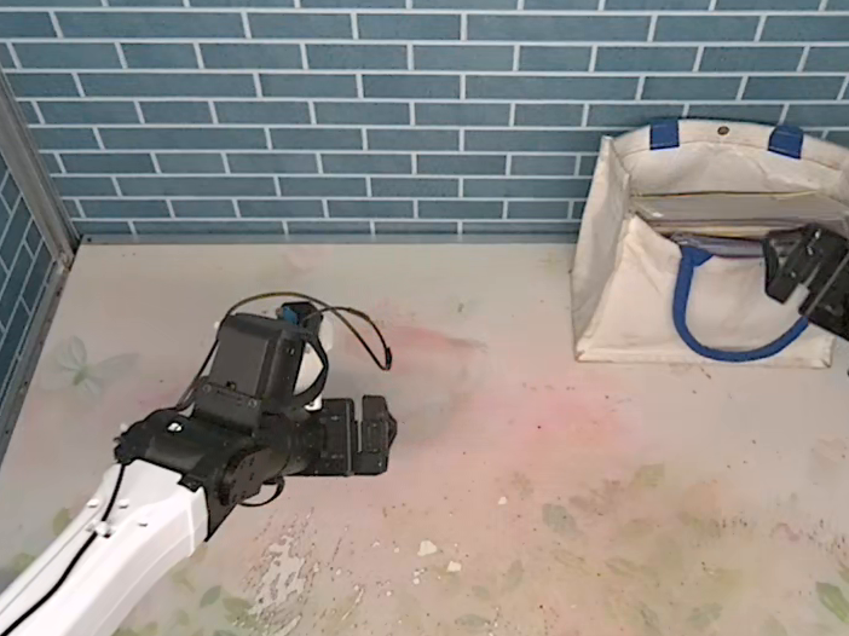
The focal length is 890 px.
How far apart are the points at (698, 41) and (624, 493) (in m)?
0.528
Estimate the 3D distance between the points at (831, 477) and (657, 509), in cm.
21.2
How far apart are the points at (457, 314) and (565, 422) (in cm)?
21.4
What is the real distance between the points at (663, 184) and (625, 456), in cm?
33.1
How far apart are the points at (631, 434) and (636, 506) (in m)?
0.097
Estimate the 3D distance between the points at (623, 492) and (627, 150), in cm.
39.3
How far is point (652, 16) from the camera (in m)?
1.011
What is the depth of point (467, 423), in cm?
105.1
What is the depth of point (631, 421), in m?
1.060
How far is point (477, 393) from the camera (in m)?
1.075
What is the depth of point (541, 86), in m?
1.080
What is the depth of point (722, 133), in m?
1.054
